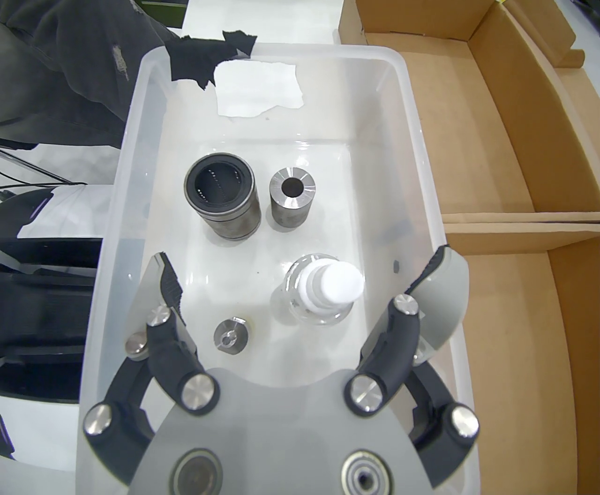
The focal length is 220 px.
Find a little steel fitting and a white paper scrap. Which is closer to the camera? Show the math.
Little steel fitting: pixel (229, 334), depth: about 15.8 cm
White paper scrap: pixel (257, 88), depth: about 19.0 cm
Depths: 15.8 < 19.0
Closer to the camera: little steel fitting
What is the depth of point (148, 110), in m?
0.156
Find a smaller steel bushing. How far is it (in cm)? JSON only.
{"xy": [292, 197], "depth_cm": 19.7}
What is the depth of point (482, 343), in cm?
20.1
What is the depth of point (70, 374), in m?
0.435
